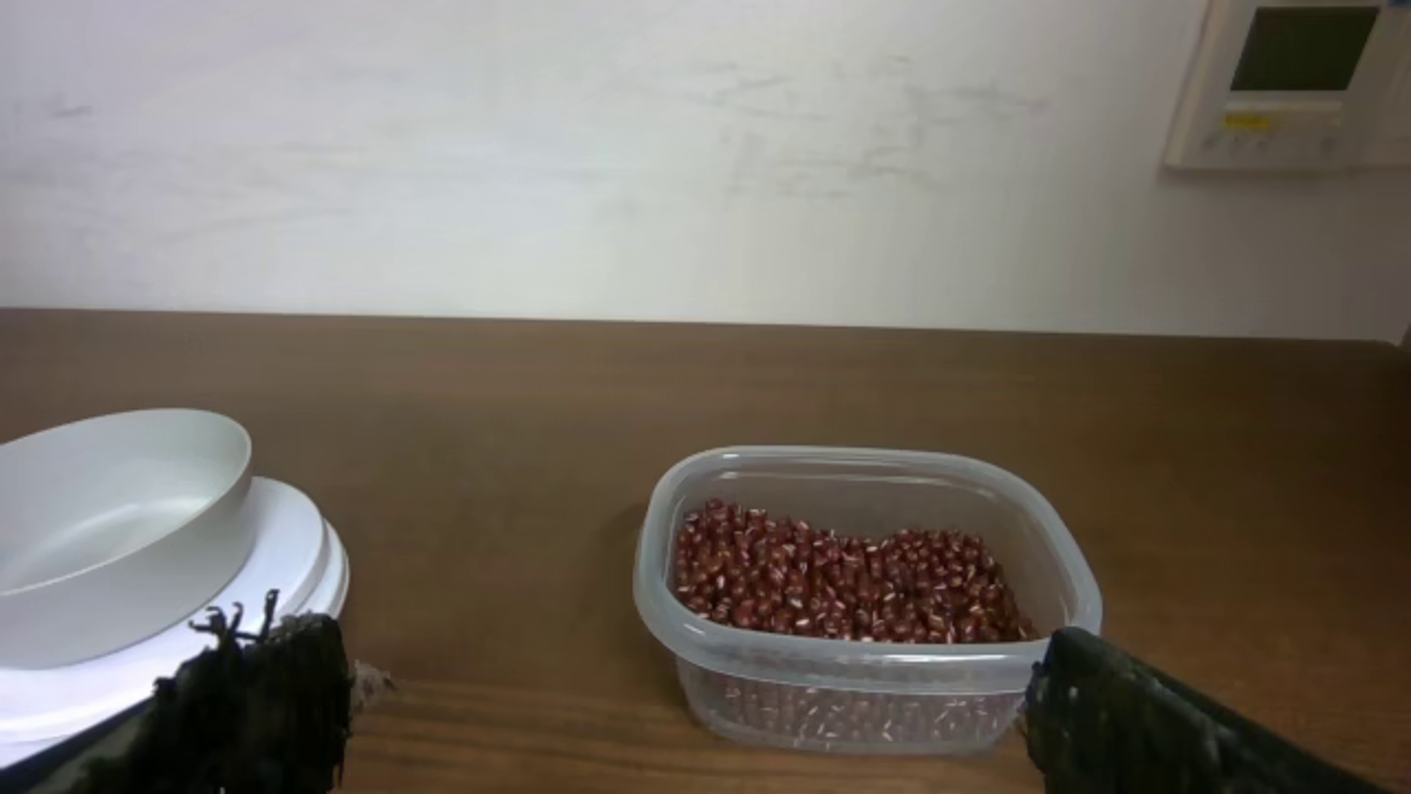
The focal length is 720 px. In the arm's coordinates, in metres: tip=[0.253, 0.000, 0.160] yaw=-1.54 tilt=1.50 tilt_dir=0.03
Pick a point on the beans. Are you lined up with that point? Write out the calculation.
Beans: at (849, 585)
Going straight down, the gripper lands: below the image
Offset right in the image ≈ 0.056 m
Offset up in the image ≈ 0.144 m
Image right, in the arm's axes = (cos(yaw), sin(yaw)) = (cos(-1.54), sin(-1.54)) = (0.031, -1.000)
Image up, in the arm's axes = (-sin(yaw), cos(yaw)) = (1.000, 0.031)
Move = offset right × image right + offset up × image up = 0.056 × (0.031, -1.000) + 0.144 × (1.000, 0.031) = (0.146, -0.052) m
Goal = tip + move = (0.253, 0.000) + (0.146, -0.052) = (0.399, -0.052) m
Length of the move = √(0.146² + (-0.052)²) = 0.155 m
Lined up (within 0.02 m)? 0.155 ≥ 0.02, so no
